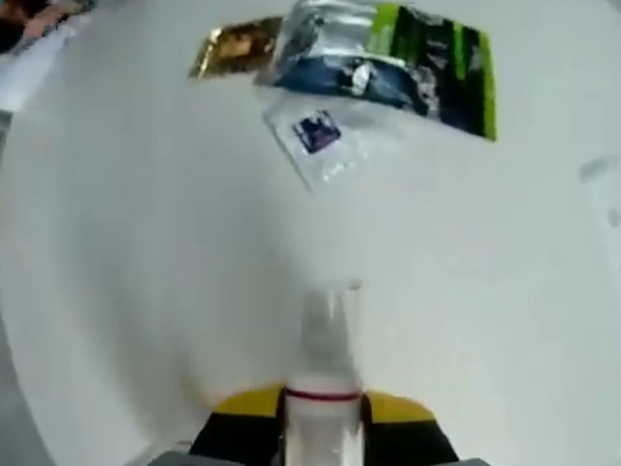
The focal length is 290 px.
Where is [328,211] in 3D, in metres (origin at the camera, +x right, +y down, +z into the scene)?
(0.010, -0.011, 0.153)

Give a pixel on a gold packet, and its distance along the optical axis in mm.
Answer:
(236, 47), 180 mm

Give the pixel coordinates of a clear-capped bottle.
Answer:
[327,367]

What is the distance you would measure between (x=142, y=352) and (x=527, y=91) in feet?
1.08

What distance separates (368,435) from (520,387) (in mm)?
131

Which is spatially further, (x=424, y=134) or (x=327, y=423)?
(x=424, y=134)

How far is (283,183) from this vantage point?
0.16 metres

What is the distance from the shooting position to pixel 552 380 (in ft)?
0.39

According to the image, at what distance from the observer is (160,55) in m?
0.19

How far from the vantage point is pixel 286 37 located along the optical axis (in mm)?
176

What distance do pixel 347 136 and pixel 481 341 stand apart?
0.14m

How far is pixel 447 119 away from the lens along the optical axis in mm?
154

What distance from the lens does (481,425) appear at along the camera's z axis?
12.2 cm

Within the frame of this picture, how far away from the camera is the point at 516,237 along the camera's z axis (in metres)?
0.14

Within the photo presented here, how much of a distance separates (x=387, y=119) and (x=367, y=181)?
0.138 feet

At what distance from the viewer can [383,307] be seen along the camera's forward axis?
0.14m

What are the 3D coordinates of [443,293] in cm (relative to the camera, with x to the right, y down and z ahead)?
(7.0, 3.1, 13.9)

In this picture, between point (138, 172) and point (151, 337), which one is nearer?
point (151, 337)

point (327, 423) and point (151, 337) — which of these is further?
point (151, 337)
